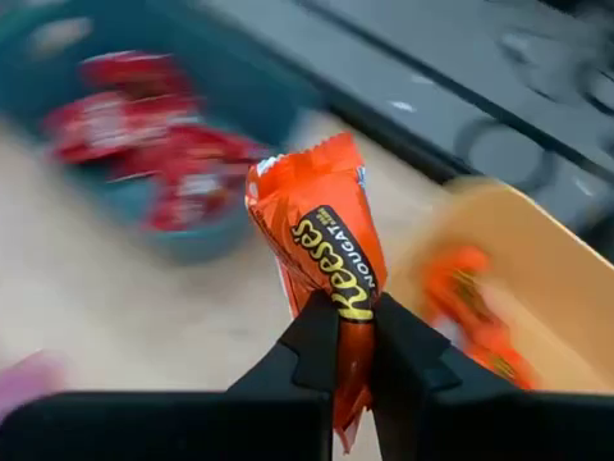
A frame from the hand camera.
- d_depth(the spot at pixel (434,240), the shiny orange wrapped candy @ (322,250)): 0.181 m
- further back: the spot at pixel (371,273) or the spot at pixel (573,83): the spot at pixel (573,83)
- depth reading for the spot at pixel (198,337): 0.279 m
